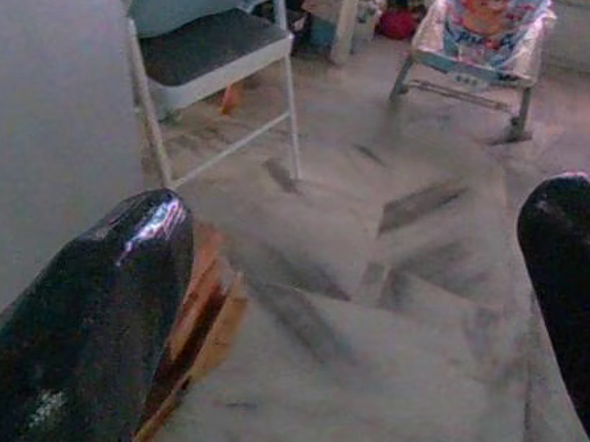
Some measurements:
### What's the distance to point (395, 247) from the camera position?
About 1.236 metres

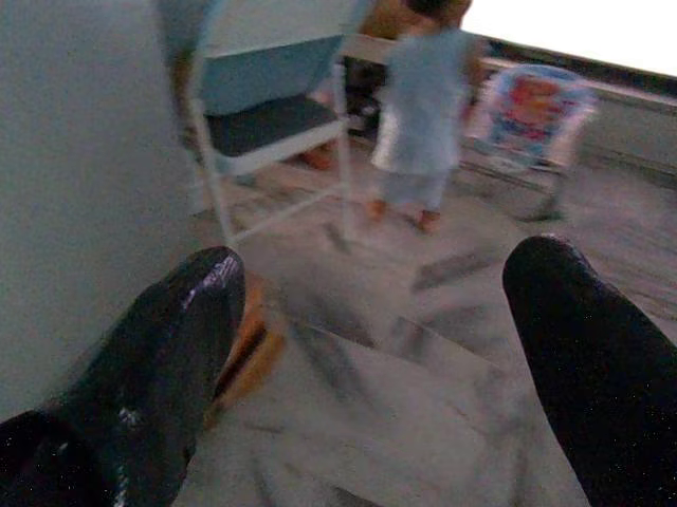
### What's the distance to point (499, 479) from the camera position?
About 0.829 metres

